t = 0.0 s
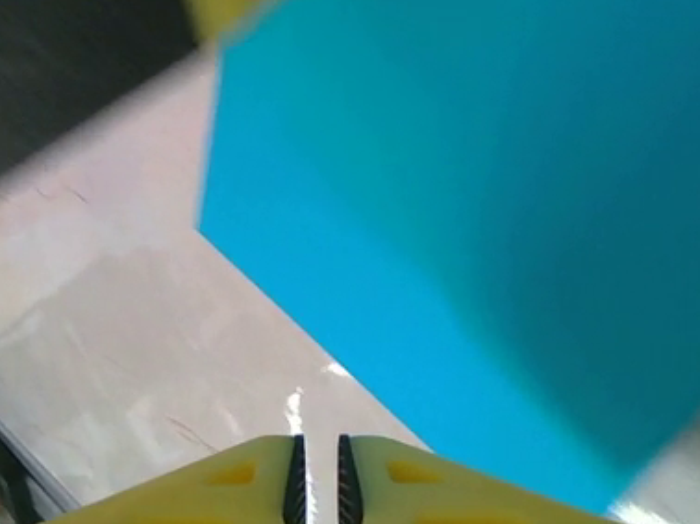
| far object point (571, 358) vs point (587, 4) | Point (571, 358). |
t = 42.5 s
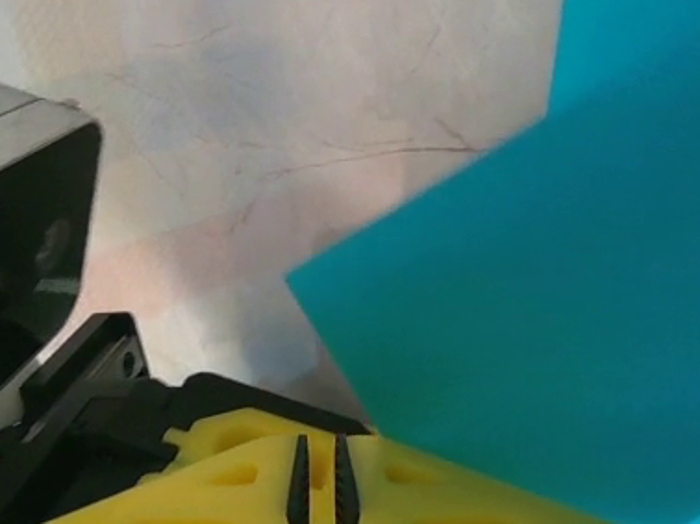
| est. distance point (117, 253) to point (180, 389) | 0.141 m. |
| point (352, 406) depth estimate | 0.162 m. |
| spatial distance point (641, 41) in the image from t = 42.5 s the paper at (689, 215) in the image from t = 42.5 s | 0.019 m. |
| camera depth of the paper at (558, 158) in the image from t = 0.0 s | 0.092 m. |
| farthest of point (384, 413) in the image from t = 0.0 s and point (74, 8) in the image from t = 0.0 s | Point (384, 413) in the image from t = 0.0 s. |
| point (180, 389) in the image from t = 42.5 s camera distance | 0.147 m. |
